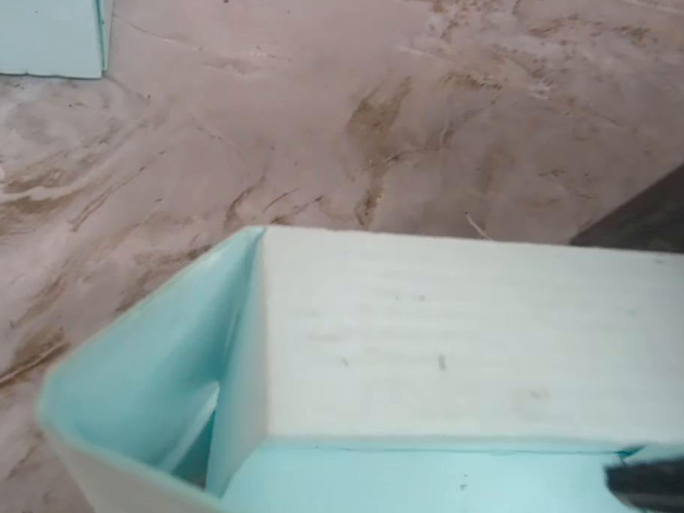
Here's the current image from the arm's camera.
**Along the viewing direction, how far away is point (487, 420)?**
7.8 centimeters

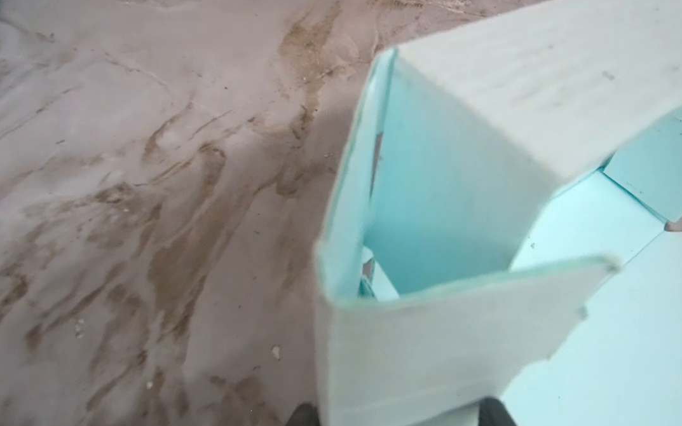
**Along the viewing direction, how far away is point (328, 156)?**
18.7 centimeters

